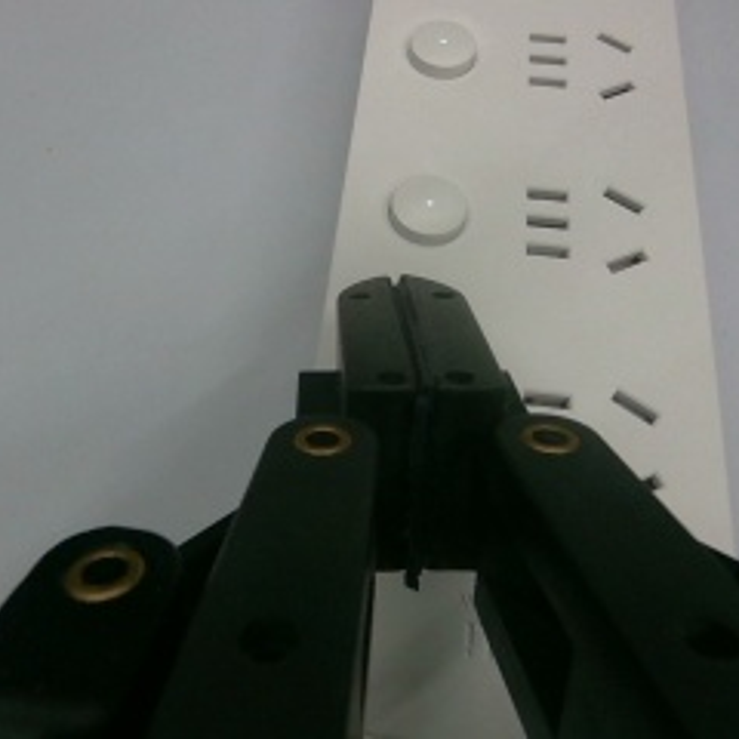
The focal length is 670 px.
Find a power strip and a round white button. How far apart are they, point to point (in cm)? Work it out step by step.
Power strip: pixel (521, 195), depth ≈ 12.7 cm
Round white button: pixel (441, 47), depth ≈ 14.1 cm
Offset across the image ≈ 3.8 cm
Depth offset = 14.1 - 12.7 = 1.4 cm
Distance = √(offset across the image² + depth offset²) = √(3.8² + 1.4²) = 4.0 cm
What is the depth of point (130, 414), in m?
0.143
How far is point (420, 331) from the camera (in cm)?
9.1
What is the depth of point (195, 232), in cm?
16.2
